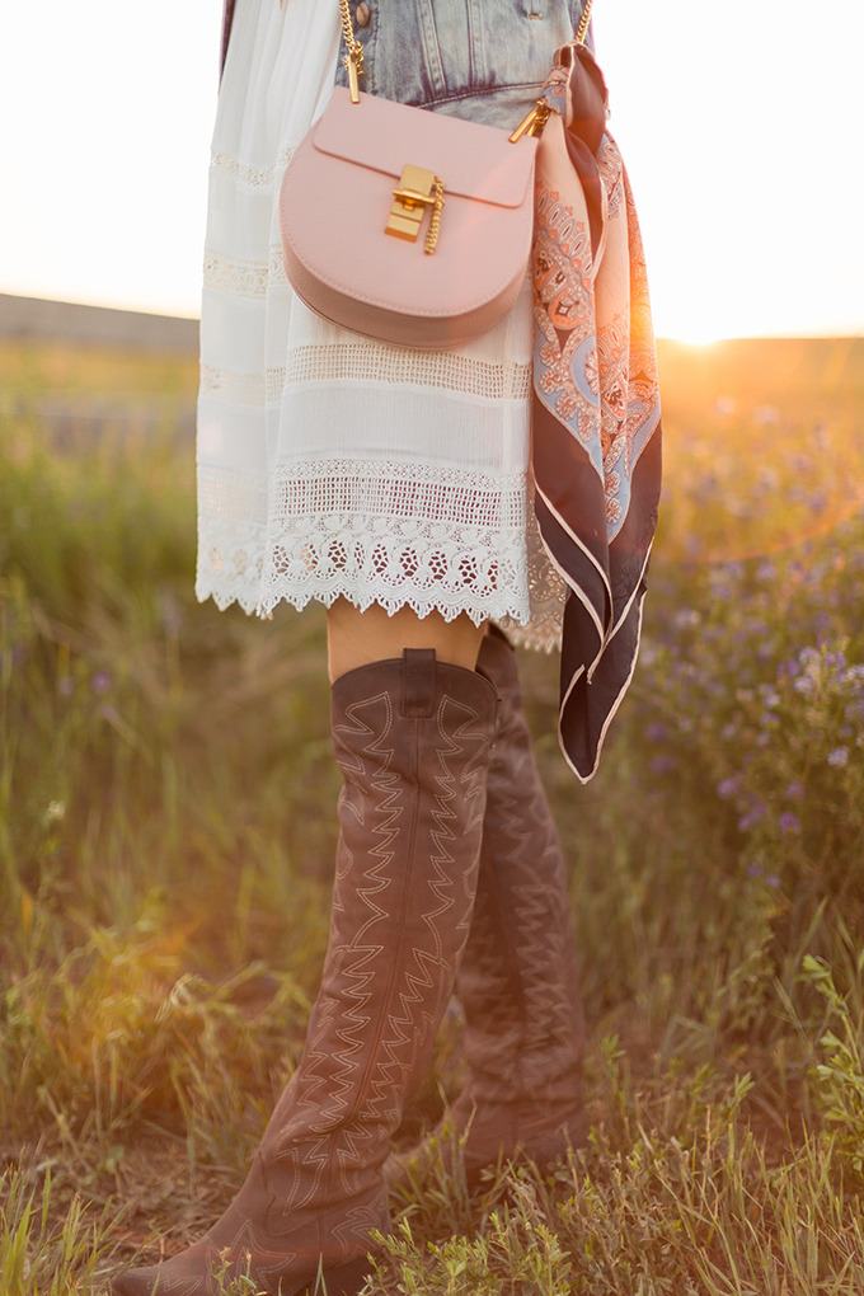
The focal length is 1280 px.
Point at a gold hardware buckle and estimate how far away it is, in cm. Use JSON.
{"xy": [414, 205], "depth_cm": 102.8}
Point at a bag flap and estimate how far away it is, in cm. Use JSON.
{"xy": [426, 148], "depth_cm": 102.9}
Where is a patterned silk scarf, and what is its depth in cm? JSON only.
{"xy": [590, 402], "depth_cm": 105.9}
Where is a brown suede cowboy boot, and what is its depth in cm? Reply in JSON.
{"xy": [516, 972], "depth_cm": 131.3}
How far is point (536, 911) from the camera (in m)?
1.31
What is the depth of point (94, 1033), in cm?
143.6
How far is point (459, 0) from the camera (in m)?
1.04
